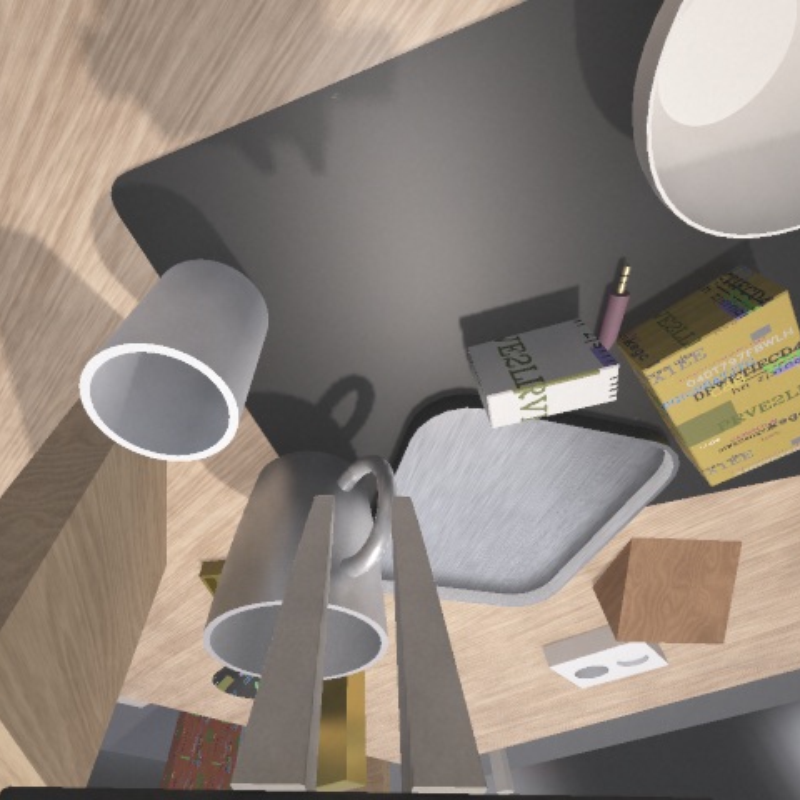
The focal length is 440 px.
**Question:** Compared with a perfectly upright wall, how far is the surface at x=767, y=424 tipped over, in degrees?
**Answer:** 90 deg

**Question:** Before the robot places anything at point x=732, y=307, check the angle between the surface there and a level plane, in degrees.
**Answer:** 90 deg

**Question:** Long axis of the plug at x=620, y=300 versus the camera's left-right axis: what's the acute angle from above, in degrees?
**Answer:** 87 deg

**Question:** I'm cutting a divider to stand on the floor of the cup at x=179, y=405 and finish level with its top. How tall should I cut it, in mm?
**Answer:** 72 mm

